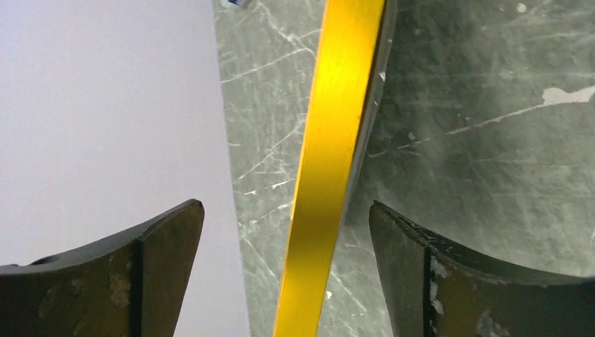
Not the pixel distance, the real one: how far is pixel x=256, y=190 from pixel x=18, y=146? 15.5 inches
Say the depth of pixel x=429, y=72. 12.4 inches
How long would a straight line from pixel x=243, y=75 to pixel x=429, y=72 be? 16.3 inches
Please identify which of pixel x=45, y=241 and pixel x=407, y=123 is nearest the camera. pixel x=407, y=123
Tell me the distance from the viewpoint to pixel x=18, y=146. 18.9 inches
